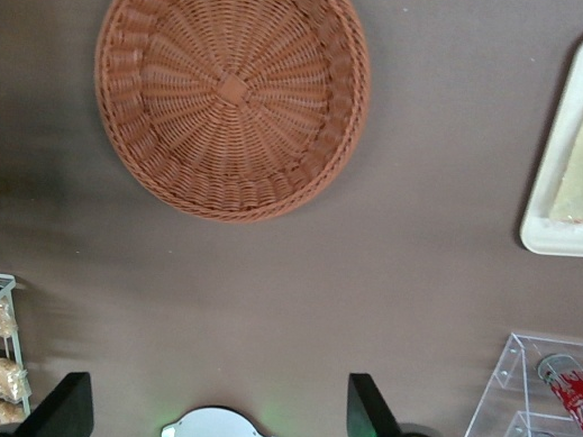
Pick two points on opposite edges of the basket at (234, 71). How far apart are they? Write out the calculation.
Physical size ≈ 29.1 cm
Edges: (98, 93), (369, 93)
Size in the image = 369 - 98 = 271 px
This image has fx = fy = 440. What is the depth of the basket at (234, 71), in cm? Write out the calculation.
Depth = focal length * physical size / size in the image = 440 * 29.1 / 271 = 47.2 cm
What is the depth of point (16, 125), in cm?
54.6
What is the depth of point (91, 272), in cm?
63.1
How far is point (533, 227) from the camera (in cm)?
54.5
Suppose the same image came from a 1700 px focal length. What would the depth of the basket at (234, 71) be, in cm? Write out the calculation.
Depth = focal length * physical size / size in the image = 1700 * 29.1 / 271 = 182.5 cm
